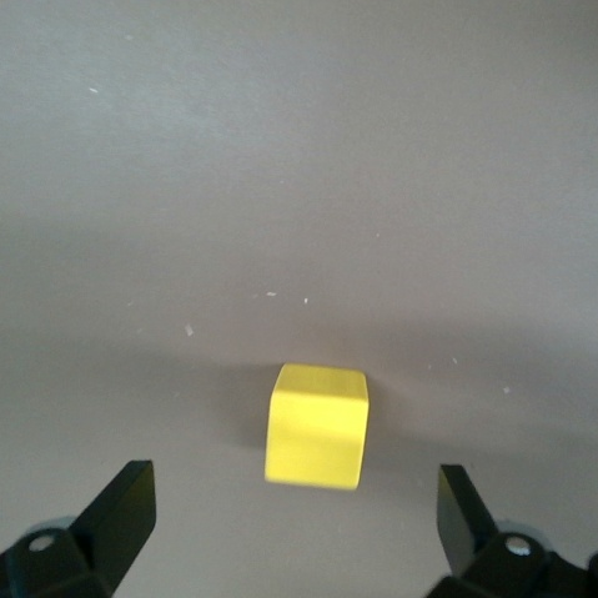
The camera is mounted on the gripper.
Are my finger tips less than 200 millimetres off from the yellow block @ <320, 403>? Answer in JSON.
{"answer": true}

